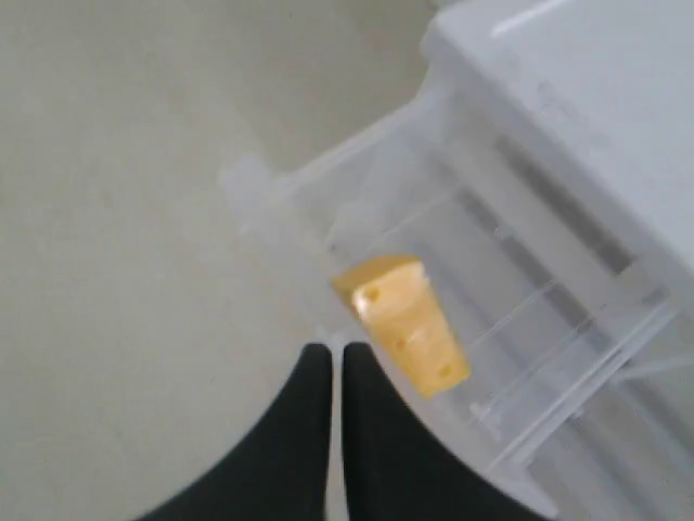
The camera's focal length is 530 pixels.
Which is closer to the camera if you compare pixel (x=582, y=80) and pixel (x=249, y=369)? pixel (x=582, y=80)
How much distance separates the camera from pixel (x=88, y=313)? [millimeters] 369
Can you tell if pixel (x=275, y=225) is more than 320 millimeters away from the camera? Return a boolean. true
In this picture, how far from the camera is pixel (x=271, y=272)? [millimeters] 403
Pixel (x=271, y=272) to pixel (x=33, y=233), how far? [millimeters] 170
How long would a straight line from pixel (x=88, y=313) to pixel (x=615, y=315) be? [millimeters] 325
